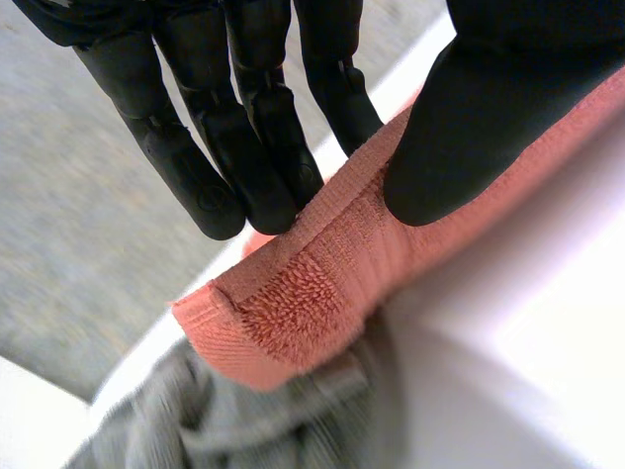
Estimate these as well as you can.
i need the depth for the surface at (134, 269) 56.2 centimetres
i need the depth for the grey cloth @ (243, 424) 17.5 centimetres
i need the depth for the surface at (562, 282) 18.2 centimetres
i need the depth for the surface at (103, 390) 54.9 centimetres
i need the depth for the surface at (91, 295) 54.4 centimetres
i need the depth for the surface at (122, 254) 55.1 centimetres
